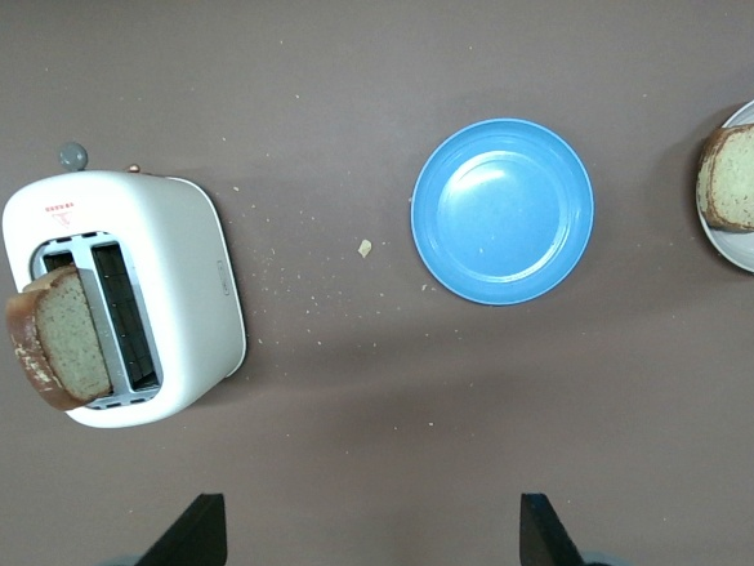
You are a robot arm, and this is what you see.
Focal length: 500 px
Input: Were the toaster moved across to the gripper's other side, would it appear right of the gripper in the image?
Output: Yes.
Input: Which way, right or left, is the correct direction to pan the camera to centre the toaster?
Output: Left.
